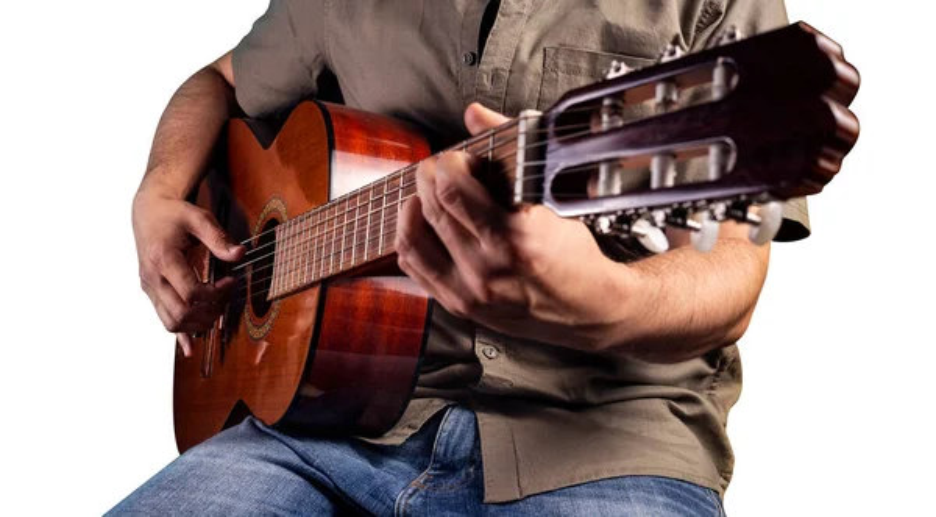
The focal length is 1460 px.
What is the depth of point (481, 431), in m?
1.033
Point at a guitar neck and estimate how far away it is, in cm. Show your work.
Position in the image: (372, 217)
Edge pixels: (272, 277), (521, 127)
Apparent span = sqrt((521 - 272)**2 + (277 - 127)**2) = 291 px
True span ~ 20.0 cm
Depth = focal length * true span / apparent span = 1460 * 20.0 / 291 = 100.3 cm
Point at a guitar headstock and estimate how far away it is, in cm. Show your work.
Position in the image: (702, 133)
Edge pixels: (537, 186), (855, 92)
Apparent span = sqrt((855 - 537)**2 + (186 - 92)**2) = 332 px
True span ~ 16.4 cm
Depth = focal length * true span / apparent span = 1460 * 16.4 / 332 = 72.1 cm
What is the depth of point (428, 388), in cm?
109.6
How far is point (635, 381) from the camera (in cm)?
103.2
